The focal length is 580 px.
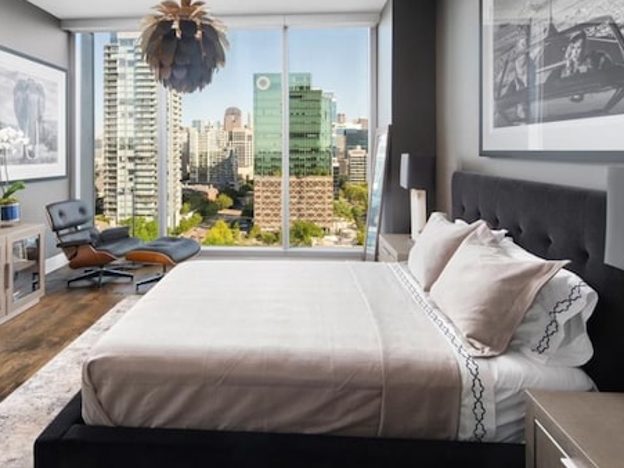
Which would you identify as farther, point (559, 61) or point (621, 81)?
point (559, 61)

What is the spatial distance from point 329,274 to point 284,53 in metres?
3.78

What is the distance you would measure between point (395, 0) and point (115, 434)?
14.7 ft

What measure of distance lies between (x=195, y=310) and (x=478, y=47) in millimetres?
2667

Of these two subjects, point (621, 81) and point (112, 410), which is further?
point (621, 81)

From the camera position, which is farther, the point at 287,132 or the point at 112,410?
the point at 287,132

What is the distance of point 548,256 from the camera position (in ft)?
8.14

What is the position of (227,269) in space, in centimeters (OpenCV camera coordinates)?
(-49, 20, 331)

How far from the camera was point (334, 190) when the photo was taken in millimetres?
6405

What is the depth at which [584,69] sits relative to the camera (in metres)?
2.48

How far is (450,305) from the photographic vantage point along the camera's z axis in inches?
90.4

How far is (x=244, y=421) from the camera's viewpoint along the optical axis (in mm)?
1856

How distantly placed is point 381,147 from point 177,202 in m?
2.40

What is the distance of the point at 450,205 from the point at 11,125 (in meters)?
3.82

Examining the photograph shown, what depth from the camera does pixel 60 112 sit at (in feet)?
19.5

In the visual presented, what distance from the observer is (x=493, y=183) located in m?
3.26

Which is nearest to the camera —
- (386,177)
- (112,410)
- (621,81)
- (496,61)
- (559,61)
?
(112,410)

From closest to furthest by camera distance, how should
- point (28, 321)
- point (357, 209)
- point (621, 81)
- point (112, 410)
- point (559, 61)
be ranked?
1. point (112, 410)
2. point (621, 81)
3. point (559, 61)
4. point (28, 321)
5. point (357, 209)

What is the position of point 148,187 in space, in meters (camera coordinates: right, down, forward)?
(-1.84, -0.52, 6.48)

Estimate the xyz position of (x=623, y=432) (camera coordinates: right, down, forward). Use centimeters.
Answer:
(75, 48, 144)

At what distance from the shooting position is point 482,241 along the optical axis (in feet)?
8.64

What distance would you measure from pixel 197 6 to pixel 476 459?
2.43 m

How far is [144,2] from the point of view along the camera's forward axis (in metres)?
5.49
